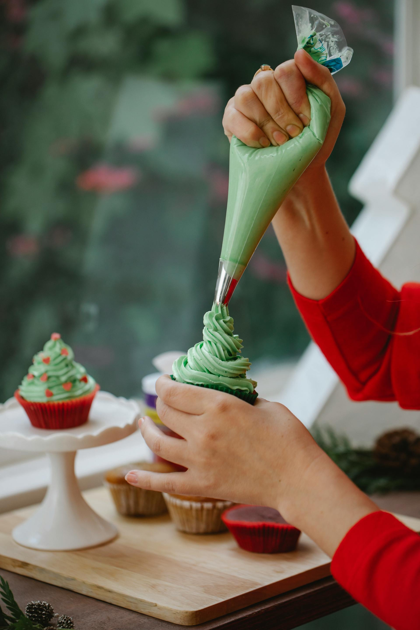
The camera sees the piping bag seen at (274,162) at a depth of 79.5 cm.
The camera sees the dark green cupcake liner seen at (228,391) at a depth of 78.5 cm.
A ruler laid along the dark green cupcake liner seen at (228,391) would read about 7.1 cm.
